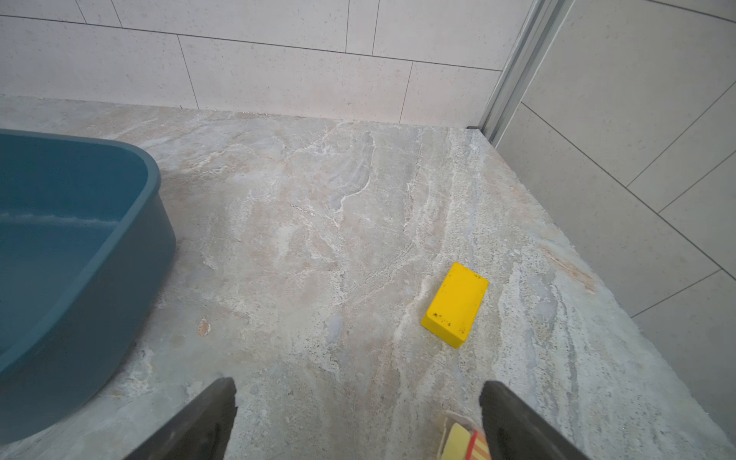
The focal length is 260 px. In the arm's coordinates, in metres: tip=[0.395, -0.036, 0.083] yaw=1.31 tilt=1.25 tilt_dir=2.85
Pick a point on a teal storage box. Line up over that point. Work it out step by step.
Teal storage box: at (131, 254)
Going straight down, the gripper lands at: (346, 434)
Error right in the image ~ -0.126 m
Error up in the image ~ 0.064 m
Image right, in the arm's axes = (cos(yaw), sin(yaw)) = (cos(1.31), sin(1.31)) = (0.258, 0.966)
Image up, in the arm's axes = (-sin(yaw), cos(yaw)) = (-0.966, 0.258)
Move = error right * image right + error up * image up = -0.126 * (0.258, 0.966) + 0.064 * (-0.966, 0.258) = (-0.094, -0.105) m
New position = tip + move = (0.395, -0.036) + (-0.094, -0.105) = (0.301, -0.141) m
Length of the move = sqrt((-0.094)**2 + (-0.105)**2) = 0.141 m
Lined up to begin with (within 0.02 m)? 0.141 >= 0.02, so no
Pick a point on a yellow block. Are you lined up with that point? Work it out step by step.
Yellow block: at (455, 304)
Going straight down, the gripper lands at: (346, 434)
Error right in the image ~ 0.077 m
Error up in the image ~ 0.075 m
Image right, in the arm's axes = (cos(yaw), sin(yaw)) = (cos(1.31), sin(1.31)) = (0.258, 0.966)
Image up, in the arm's axes = (-sin(yaw), cos(yaw)) = (-0.966, 0.258)
Move = error right * image right + error up * image up = 0.077 * (0.258, 0.966) + 0.075 * (-0.966, 0.258) = (-0.053, 0.094) m
New position = tip + move = (0.395, -0.036) + (-0.053, 0.094) = (0.342, 0.058) m
Length of the move = sqrt((-0.053)**2 + 0.094**2) = 0.108 m
Lined up (within 0.02 m)? 0.108 >= 0.02, so no
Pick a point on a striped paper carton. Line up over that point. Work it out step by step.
Striped paper carton: at (461, 442)
Going straight down, the gripper lands at: (346, 434)
Error right in the image ~ 0.059 m
Error up in the image ~ -0.004 m
Image right, in the arm's axes = (cos(yaw), sin(yaw)) = (cos(1.31), sin(1.31)) = (0.258, 0.966)
Image up, in the arm's axes = (-sin(yaw), cos(yaw)) = (-0.966, 0.258)
Move = error right * image right + error up * image up = 0.059 * (0.258, 0.966) + (-0.004) * (-0.966, 0.258) = (0.019, 0.056) m
New position = tip + move = (0.395, -0.036) + (0.019, 0.056) = (0.414, 0.020) m
Length of the move = sqrt(0.019**2 + 0.056**2) = 0.059 m
Lined up to begin with (within 0.02 m)? 0.059 >= 0.02, so no
